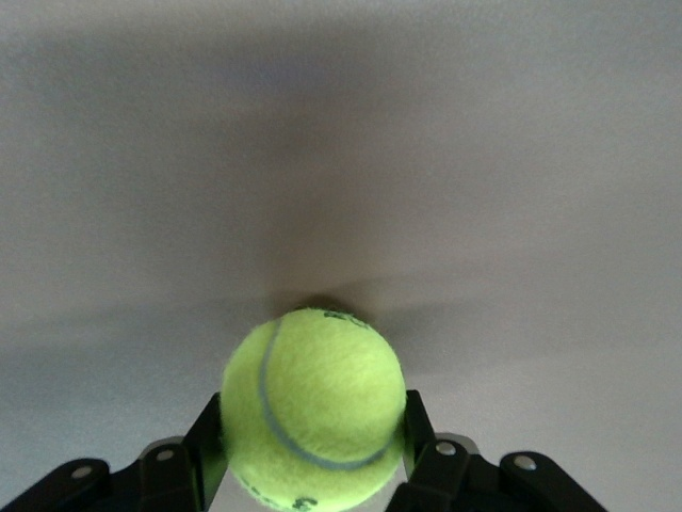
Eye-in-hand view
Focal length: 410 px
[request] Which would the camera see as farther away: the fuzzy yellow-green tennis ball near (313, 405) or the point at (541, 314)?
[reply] The point at (541, 314), I'd say.
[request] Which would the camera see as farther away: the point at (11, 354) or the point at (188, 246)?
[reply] The point at (11, 354), I'd say.
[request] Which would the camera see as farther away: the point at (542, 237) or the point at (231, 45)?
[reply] The point at (542, 237), I'd say.
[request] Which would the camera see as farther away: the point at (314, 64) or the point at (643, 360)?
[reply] The point at (643, 360), I'd say.
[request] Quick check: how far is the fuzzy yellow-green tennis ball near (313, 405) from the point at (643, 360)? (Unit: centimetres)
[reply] About 14.6 centimetres.
